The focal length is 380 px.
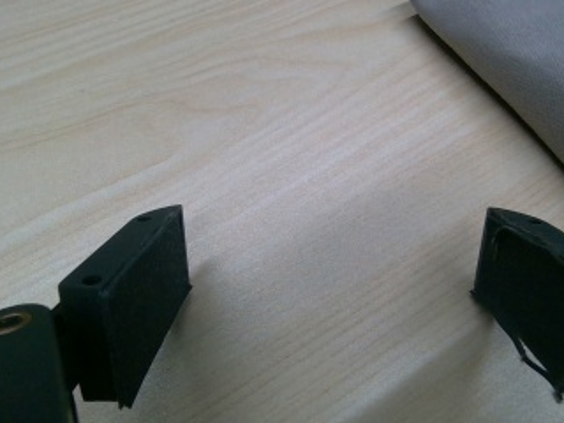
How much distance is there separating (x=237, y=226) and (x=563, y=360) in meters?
0.082

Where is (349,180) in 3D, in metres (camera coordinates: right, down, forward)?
(0.021, -0.010, 0.118)

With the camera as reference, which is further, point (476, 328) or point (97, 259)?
point (476, 328)

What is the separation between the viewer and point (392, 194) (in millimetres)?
115

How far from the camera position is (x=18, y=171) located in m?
0.126

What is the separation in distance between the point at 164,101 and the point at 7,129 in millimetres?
53

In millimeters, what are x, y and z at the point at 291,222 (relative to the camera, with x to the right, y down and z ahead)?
(3, 3, 112)

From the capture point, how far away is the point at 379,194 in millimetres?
115

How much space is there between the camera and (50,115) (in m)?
0.137

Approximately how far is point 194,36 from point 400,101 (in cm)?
8.5

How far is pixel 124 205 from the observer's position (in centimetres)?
11.8

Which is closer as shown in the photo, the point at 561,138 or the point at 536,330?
the point at 536,330

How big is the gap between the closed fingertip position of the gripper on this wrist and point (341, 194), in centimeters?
1.3

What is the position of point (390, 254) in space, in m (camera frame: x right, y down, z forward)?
(0.030, 0.012, 0.106)

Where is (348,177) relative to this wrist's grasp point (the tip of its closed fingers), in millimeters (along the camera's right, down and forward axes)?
(5, -18, 6)

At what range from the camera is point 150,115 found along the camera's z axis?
0.135 meters

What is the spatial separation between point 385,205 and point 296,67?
64mm

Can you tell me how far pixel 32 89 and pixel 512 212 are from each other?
0.528 feet

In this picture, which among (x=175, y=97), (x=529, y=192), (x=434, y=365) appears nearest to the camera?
(x=434, y=365)

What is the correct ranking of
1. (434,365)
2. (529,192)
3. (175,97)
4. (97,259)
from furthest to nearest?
(175,97), (529,192), (434,365), (97,259)

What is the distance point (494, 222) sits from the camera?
8.1 cm

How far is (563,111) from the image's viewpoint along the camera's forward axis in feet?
0.354

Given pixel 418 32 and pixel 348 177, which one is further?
pixel 418 32

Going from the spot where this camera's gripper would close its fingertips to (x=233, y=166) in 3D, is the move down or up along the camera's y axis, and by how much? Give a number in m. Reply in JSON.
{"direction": "up", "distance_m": 0.022}

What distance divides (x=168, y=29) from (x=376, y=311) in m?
0.135

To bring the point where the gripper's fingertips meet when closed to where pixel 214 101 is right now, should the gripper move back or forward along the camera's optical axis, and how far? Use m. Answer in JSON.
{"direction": "forward", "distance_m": 0.023}

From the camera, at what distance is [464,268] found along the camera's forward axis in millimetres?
103
